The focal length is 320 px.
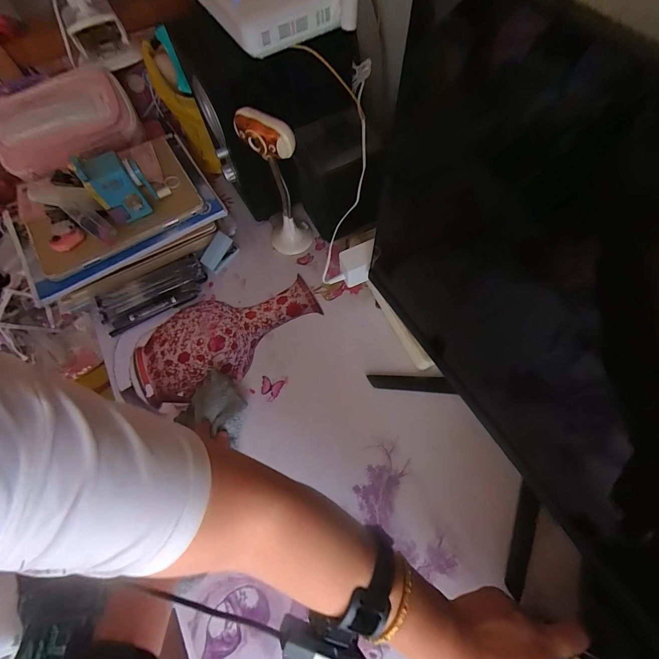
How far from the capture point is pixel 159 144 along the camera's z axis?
0.53m

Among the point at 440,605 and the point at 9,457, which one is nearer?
the point at 9,457

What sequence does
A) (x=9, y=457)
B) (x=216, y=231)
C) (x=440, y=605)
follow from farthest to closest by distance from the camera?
(x=216, y=231)
(x=440, y=605)
(x=9, y=457)

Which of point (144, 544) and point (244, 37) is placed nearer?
point (144, 544)

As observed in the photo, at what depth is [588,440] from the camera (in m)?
0.42

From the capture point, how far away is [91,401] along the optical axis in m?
0.18

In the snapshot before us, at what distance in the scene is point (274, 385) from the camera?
0.45m

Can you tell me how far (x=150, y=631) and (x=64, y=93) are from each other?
2.365 ft

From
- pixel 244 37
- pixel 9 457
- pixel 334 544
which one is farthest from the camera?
pixel 244 37

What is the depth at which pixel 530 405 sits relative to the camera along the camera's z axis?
1.475ft

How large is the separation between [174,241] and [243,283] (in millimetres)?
119

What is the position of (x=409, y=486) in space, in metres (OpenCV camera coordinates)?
(0.100, 0.196, 0.397)

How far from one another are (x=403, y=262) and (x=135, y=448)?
1.443 ft

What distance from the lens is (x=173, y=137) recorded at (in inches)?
21.78

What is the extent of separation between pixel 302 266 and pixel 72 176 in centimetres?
36.5

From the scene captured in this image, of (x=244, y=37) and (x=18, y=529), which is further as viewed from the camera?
(x=244, y=37)

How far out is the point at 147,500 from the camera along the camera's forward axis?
0.18 meters

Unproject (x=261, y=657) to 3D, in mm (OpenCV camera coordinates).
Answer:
(-73, 350, 340)

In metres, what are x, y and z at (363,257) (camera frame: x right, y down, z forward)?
(0.048, -0.101, 0.443)

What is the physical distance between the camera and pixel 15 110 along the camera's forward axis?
504 millimetres

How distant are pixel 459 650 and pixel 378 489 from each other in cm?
15.8

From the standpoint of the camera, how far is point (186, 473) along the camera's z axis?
0.20 meters

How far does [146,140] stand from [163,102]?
0.303ft
